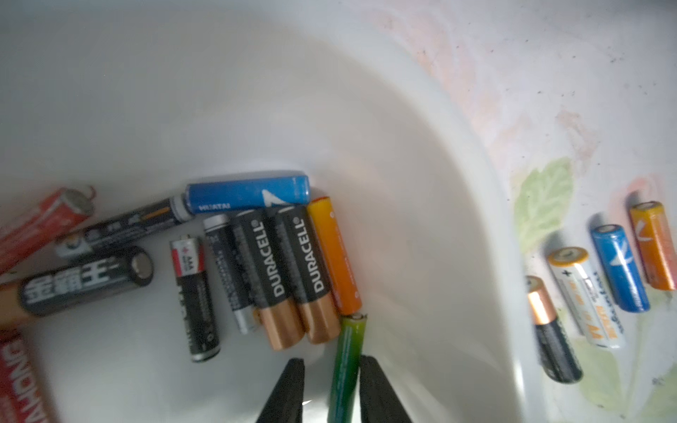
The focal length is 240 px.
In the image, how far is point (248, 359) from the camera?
92 mm

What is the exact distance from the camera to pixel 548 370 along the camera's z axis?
11.4cm

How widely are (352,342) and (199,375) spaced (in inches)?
2.31

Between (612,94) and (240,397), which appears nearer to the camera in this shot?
(240,397)

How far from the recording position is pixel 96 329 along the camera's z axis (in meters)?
0.083

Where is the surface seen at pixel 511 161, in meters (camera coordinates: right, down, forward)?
(0.082, -0.027, 0.108)

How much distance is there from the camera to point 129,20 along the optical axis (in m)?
0.081

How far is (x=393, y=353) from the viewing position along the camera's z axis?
0.332 feet

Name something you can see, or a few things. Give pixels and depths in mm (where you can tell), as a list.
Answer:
- box (420, 175)
- green battery (348, 348): 89 mm

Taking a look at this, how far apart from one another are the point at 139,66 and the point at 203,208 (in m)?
0.051

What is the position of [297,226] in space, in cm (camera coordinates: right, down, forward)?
(-1.2, 0.1, 8.4)

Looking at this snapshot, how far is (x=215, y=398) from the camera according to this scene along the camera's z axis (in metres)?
0.090

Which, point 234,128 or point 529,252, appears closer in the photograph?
point 234,128

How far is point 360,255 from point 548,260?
9.4cm

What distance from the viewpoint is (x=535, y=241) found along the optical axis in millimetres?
112

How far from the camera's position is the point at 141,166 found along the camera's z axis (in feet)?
0.275

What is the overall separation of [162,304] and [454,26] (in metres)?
0.156
